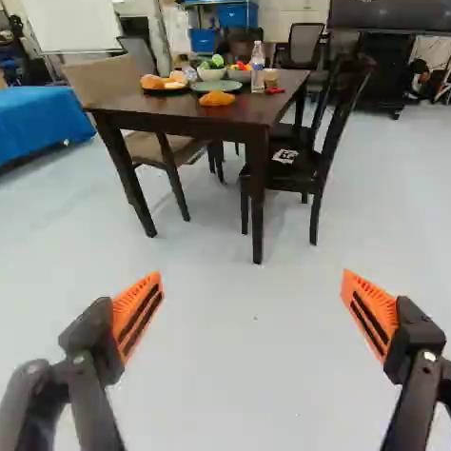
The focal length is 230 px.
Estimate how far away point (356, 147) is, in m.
2.338
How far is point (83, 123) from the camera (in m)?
2.484
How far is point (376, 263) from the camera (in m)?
1.195
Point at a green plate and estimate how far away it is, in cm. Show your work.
Location: (197, 87)
Edges: (190, 87), (242, 85)
Size in pixels = sqrt((242 - 190)**2 + (87 - 85)**2) = 52 px
Real size ~ 25.0 cm
Depth = focal length * real size / size in pixels = 230 * 25.0 / 52 = 110.6 cm
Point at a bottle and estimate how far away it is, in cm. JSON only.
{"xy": [258, 61], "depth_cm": 96.2}
